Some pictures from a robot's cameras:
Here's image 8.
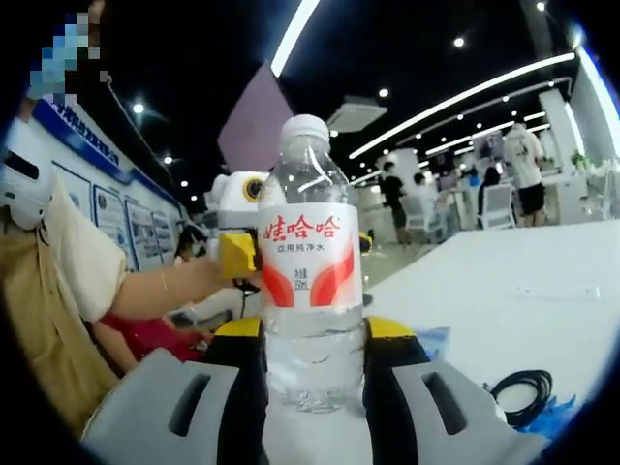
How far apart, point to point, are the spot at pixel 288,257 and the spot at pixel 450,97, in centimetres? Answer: 458.3 centimeters
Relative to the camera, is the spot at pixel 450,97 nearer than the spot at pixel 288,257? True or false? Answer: False
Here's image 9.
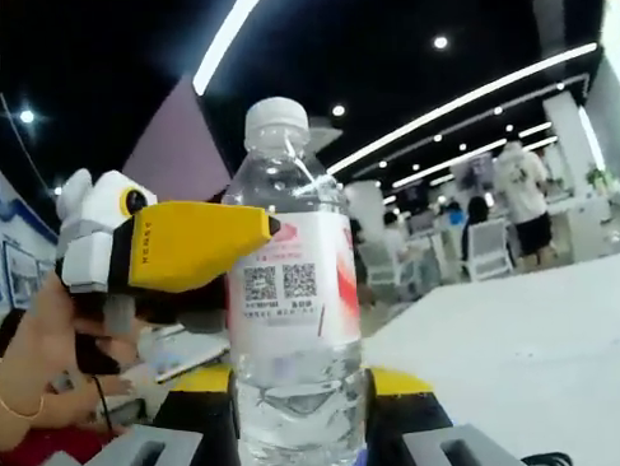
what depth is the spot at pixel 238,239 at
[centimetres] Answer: 7.1 centimeters
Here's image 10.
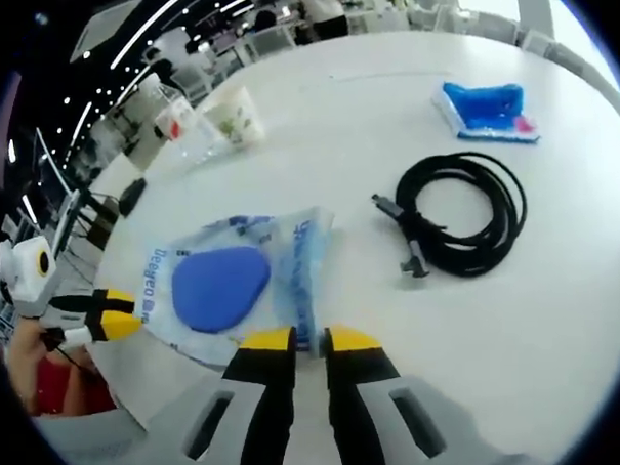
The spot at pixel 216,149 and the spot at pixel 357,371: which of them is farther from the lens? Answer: The spot at pixel 216,149
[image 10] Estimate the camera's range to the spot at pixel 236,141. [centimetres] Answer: 26.7 centimeters
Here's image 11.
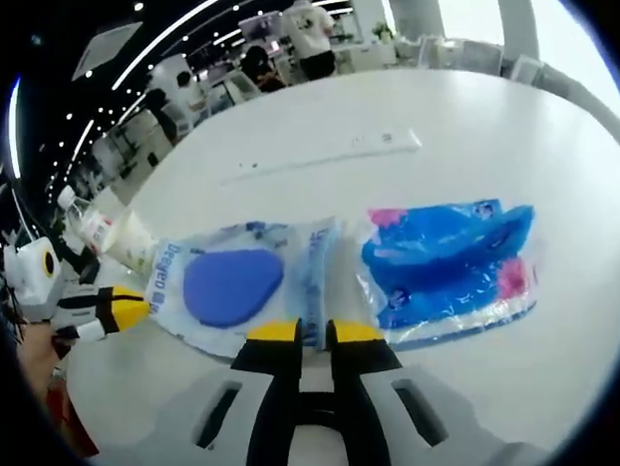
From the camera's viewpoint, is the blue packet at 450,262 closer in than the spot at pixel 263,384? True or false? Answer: False
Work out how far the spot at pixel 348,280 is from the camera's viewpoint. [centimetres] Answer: 15.0 centimeters
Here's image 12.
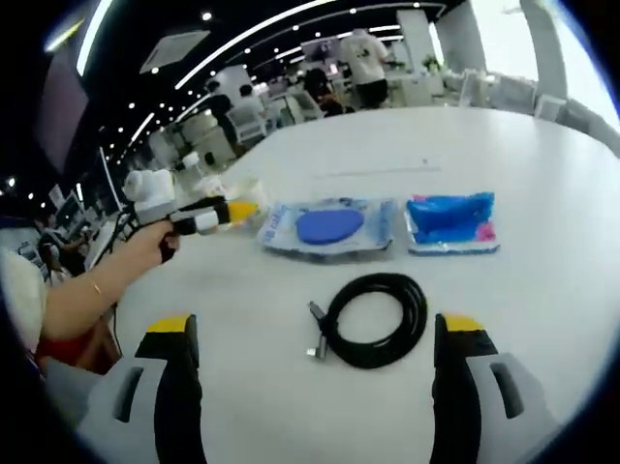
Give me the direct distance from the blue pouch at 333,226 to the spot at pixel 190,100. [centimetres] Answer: 542.4 centimeters
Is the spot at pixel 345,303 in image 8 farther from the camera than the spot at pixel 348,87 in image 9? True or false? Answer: False
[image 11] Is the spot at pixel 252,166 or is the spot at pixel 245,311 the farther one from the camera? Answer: The spot at pixel 252,166
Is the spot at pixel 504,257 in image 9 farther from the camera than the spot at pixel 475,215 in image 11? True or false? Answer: True
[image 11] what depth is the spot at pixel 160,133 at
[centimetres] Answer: 315.4 centimeters
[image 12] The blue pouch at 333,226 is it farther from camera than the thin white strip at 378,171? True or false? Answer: False
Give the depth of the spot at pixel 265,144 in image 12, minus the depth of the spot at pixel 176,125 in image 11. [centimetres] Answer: -122.7 centimeters
